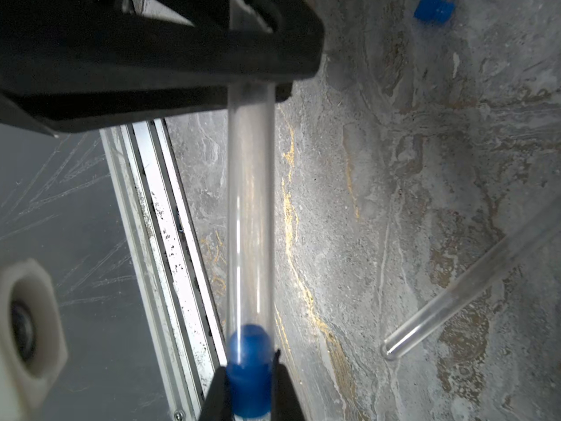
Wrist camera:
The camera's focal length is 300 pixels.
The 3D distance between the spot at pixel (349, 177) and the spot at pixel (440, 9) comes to 0.112 m.
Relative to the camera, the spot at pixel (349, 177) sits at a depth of 0.230 m.
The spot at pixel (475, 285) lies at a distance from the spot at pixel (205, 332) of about 0.227 m.
